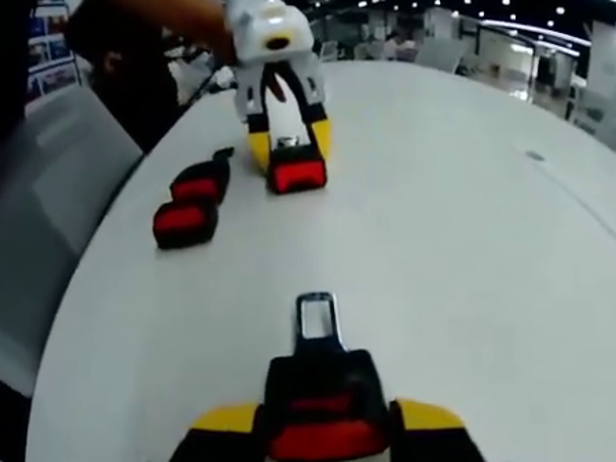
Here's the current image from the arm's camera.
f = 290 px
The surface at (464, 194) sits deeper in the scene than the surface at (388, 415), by 167 millimeters.
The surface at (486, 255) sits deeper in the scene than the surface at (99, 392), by 66 millimeters.
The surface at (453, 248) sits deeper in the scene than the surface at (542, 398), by 99 millimeters.
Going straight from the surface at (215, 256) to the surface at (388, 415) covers 168 millimeters.
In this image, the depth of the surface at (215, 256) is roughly 215 millimeters.
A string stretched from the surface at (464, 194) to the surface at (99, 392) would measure 345 millimeters.
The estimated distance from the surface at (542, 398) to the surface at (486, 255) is 116 millimeters.
